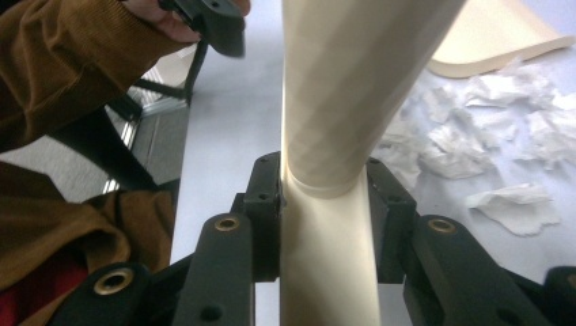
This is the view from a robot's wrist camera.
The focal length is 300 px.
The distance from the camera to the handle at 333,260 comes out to 0.08 m.
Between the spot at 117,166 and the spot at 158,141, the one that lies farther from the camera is the spot at 158,141.
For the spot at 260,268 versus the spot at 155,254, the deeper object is the spot at 155,254.
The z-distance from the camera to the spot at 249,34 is 0.39 m.
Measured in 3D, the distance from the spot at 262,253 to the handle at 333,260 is 0.02 m.
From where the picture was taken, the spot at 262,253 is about 0.08 m away.
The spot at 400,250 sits 0.08 m from the camera.
